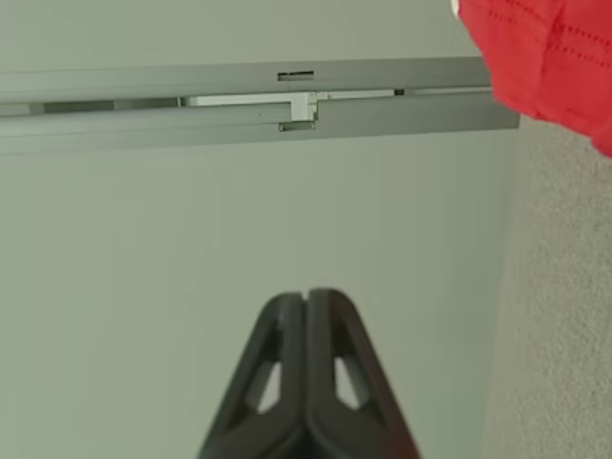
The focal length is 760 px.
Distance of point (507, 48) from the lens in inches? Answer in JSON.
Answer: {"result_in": 7.3}
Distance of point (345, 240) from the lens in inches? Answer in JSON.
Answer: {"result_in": 26.2}
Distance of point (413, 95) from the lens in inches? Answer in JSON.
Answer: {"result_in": 24.2}
